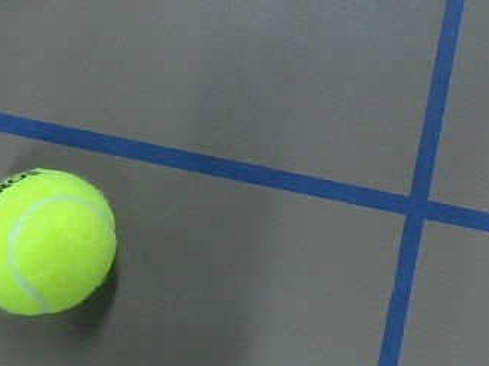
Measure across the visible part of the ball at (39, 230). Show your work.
Physical span: about 6.6 cm
Edge pixels: (39, 168), (39, 314)
Span in the image = 314 - 168 = 146 px
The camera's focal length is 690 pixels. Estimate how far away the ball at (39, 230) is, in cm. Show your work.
Depth = focal length * physical span / span in the image = 690 * 6.6 / 146 = 31.2 cm
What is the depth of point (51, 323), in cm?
36.1
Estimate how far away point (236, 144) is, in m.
0.38
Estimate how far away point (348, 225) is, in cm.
37.2
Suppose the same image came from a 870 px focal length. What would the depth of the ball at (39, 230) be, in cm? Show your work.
Depth = focal length * physical span / span in the image = 870 * 6.6 / 146 = 39.3 cm
